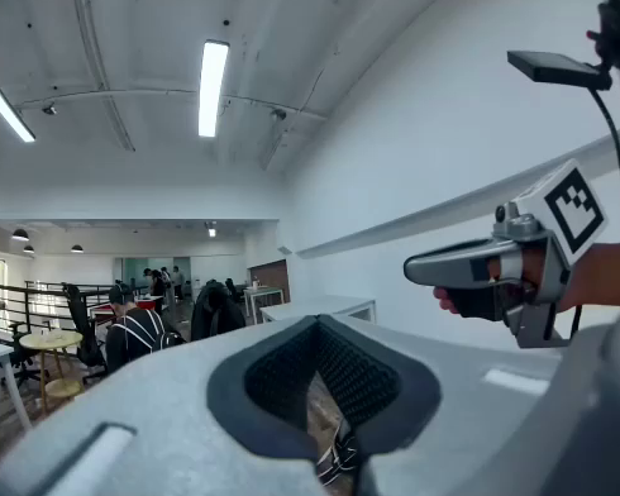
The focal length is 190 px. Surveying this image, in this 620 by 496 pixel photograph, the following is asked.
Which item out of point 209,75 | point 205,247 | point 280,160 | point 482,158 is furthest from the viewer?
point 205,247

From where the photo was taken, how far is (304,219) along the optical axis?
3.006 metres

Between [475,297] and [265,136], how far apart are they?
131.14 inches

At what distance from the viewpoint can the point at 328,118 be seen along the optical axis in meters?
2.210

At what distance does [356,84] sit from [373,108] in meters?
0.518

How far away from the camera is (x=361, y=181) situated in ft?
6.065

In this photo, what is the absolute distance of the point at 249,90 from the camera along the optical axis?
1818mm

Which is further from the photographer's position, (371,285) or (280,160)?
(280,160)

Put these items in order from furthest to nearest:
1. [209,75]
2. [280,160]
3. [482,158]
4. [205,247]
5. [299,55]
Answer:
[205,247], [280,160], [299,55], [209,75], [482,158]

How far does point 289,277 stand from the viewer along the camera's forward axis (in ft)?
12.508

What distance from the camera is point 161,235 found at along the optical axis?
182.50 inches

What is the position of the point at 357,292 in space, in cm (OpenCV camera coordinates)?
(56.3, 54.6, 224.5)

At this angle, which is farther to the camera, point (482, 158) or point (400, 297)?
point (400, 297)

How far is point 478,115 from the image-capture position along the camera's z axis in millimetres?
805

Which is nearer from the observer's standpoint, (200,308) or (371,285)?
(200,308)

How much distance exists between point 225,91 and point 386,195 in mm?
2231

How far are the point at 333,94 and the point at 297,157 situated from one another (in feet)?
4.379

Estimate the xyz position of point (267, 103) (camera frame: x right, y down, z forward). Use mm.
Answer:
(-492, -1603, 1755)

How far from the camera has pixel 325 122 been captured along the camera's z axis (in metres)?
2.285

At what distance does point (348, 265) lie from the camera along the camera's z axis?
234.2cm

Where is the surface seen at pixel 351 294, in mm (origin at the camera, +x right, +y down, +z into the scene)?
(508, 583, 2346)

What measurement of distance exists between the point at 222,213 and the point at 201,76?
219.7cm

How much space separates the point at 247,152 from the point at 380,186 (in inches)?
104.42
